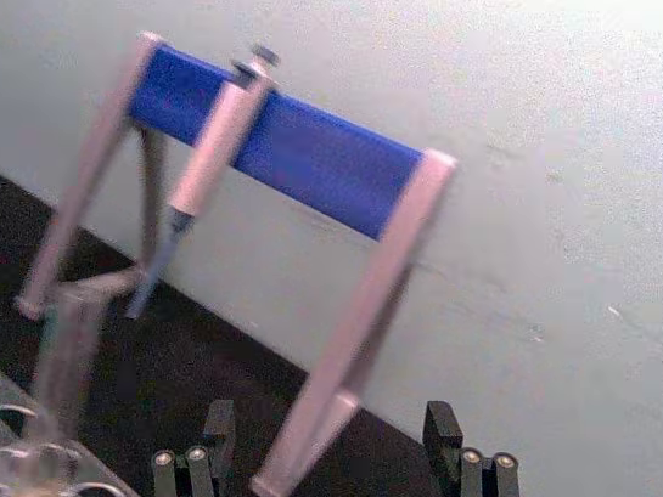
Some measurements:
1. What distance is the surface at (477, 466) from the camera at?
13.5 centimeters
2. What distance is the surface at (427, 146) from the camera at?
43.7 centimeters
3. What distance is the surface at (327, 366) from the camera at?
33.5 centimeters
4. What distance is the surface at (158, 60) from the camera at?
40.5 centimeters
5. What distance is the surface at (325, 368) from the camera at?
33.5 centimeters
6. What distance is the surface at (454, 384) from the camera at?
46.1 centimeters
